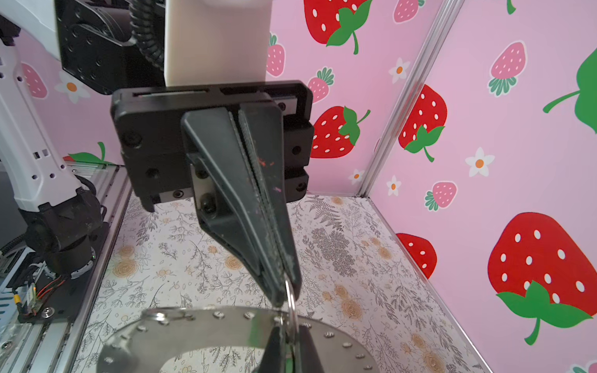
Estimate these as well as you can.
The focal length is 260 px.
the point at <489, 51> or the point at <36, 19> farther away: The point at <489, 51>
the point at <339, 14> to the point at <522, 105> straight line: 0.43m
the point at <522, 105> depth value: 0.54m
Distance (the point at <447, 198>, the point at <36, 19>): 0.77m
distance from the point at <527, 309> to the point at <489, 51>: 0.51m
